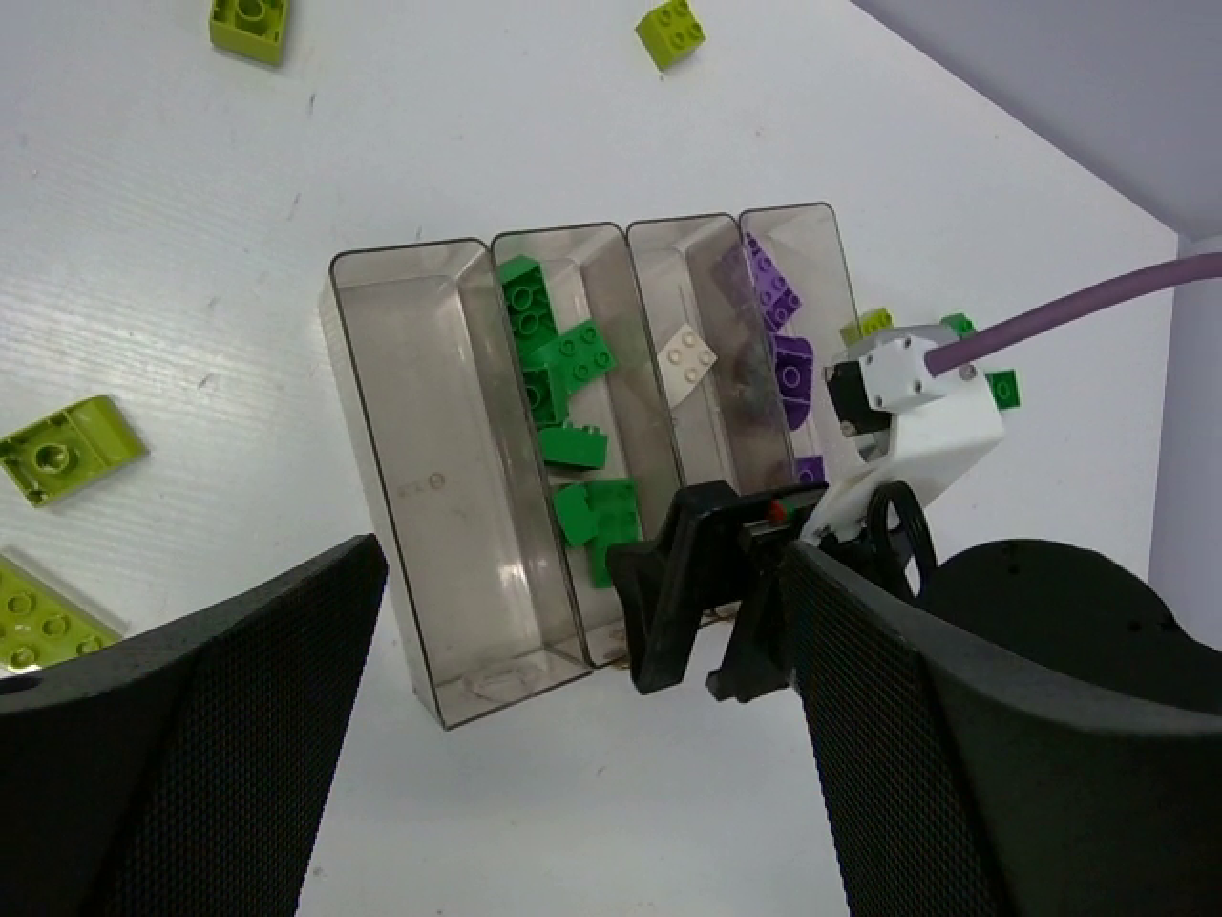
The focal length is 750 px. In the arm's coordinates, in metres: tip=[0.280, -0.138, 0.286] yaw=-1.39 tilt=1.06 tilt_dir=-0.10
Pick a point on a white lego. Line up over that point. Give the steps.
White lego: at (684, 362)
Spot straight below the gripper: (363, 547)
Gap right in the picture ≈ 0.181 m
Gap up in the picture ≈ 0.117 m
Picture right, in the arm's axes = (cos(yaw), sin(yaw)) = (cos(-1.39), sin(-1.39)) = (0.180, -0.984)
Picture up, in the arm's axes = (-sin(yaw), cos(yaw)) = (0.984, 0.180)
Move = gap right × picture right + gap up × picture up = 0.181 × (0.180, -0.984) + 0.117 × (0.984, 0.180) = (0.148, -0.157) m
Target = tip + move = (0.280, -0.138) + (0.148, -0.157) = (0.428, -0.295) m
Length of the move = √(0.148² + (-0.157)²) = 0.216 m
Lined up to begin with (within 0.02 m)? 0.216 ≥ 0.02, so no
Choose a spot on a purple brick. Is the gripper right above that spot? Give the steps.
Purple brick: at (808, 467)
Spot straight below the gripper: (363, 547)
Gap right in the picture ≈ 0.279 m
Gap up in the picture ≈ 0.058 m
Picture right, in the arm's axes = (cos(yaw), sin(yaw)) = (cos(-1.39), sin(-1.39)) = (0.180, -0.984)
Picture up, in the arm's axes = (-sin(yaw), cos(yaw)) = (0.984, 0.180)
Move = gap right × picture right + gap up × picture up = 0.279 × (0.180, -0.984) + 0.058 × (0.984, 0.180) = (0.107, -0.264) m
Target = tip + move = (0.280, -0.138) + (0.107, -0.264) = (0.387, -0.402) m
Length of the move = √(0.107² + (-0.264)²) = 0.285 m
Lined up (within 0.02 m)? 0.285 ≥ 0.02, so no
